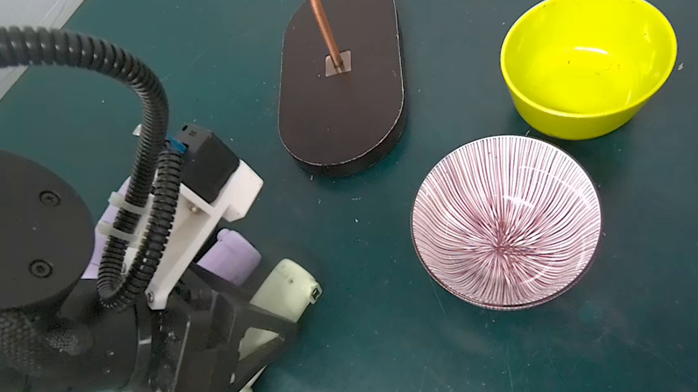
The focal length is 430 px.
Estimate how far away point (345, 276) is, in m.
0.346
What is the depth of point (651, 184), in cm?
31.4
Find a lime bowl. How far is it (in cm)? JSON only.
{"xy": [592, 45], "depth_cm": 35.5}
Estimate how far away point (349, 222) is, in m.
0.364
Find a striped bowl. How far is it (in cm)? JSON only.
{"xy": [508, 213], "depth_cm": 31.5}
